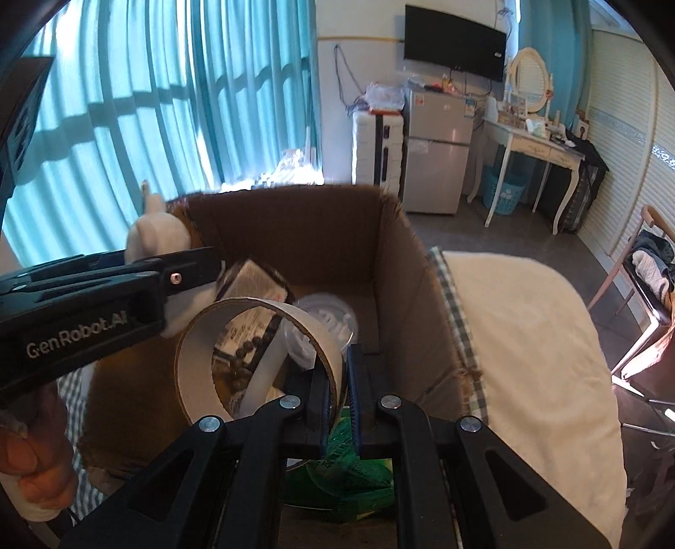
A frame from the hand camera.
Hey, which is nearer the camera, the surface at (x=495, y=229) or the surface at (x=468, y=191)?
the surface at (x=495, y=229)

Which one is more in the foreground, the surface at (x=482, y=288) or the surface at (x=514, y=115)?
the surface at (x=482, y=288)

What's the range from the camera to the surface at (x=140, y=281)? No need to be exact. Don't use digits.
seventy millimetres

